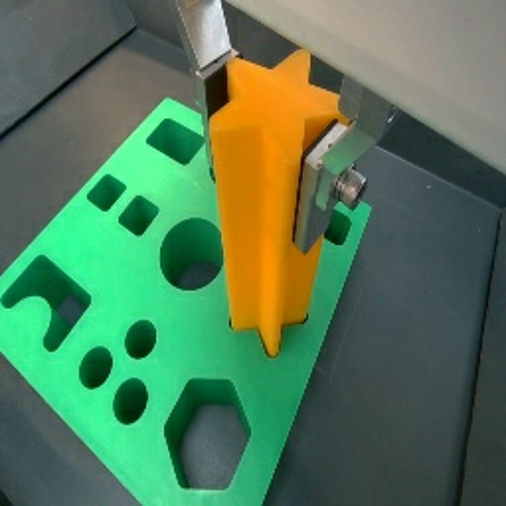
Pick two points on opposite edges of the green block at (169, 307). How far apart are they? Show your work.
Real size ≈ 23.2 cm
Edges: (39, 237), (307, 382)
Size in the image = √((307 − 39)² + (382 − 237)²) = 305 px
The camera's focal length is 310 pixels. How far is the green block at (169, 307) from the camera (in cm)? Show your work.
Distance from the camera = focal length × real size ÷ size in the image = 310 × 23.2 ÷ 305 = 23.6 cm
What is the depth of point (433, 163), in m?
0.350
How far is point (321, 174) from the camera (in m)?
0.107
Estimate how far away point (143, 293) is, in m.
0.235
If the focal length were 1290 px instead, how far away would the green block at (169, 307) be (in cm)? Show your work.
Distance from the camera = focal length × real size ÷ size in the image = 1290 × 23.2 ÷ 305 = 98.1 cm
